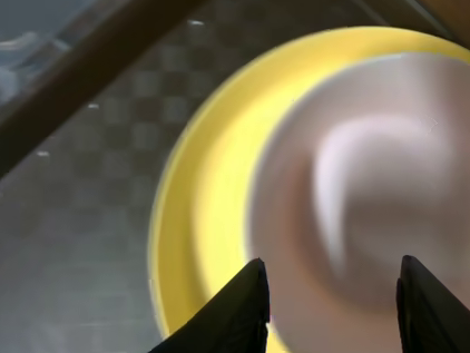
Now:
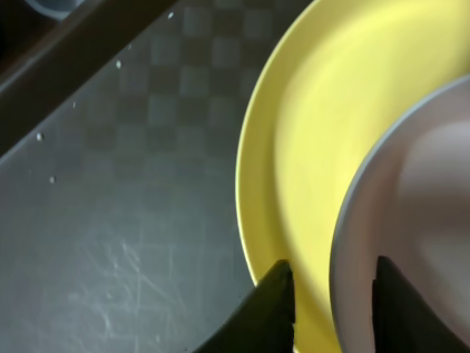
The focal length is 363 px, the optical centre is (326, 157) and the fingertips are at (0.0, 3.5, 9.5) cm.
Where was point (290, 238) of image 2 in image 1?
[205, 292]
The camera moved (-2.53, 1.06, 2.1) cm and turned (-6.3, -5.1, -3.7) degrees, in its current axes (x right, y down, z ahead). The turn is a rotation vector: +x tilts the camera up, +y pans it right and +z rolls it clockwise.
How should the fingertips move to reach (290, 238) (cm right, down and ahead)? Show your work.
Same point in image 1: (205, 292)
Lens distortion: small
With the camera's turn undone = (205, 292) rotated by (6.3, 5.1, 3.7) degrees = (237, 239)
Disparity in x = 237 - 290 = -53 px
Pixels from centre = 237 - 326 = -89 px
Depth = (focal length * move right - pixels from centre * move ahead) / disparity = (363 * (-2.53) - (-89) * 2.1) / (-53) = (-918.39 - (-186.9)) / (-53) = -731.49 / (-53) = 13.8 cm
Right of the camera = (x - centre x) * depth / focal length = (290 - 326) * 13.8 / 363 = -1.4 cm
Down from the camera = (y - centre y) * depth / focal length = (238 - 157) * 13.8 / 363 = 3.1 cm
From the fingertips = (right, down, depth) - fingertips = (-1.4, 3.1, 13.8) - (0.0, 3.5, 9.5) = (-1.4, -0.4, 4.3) cm
Would the fingertips close on that exact spot? no
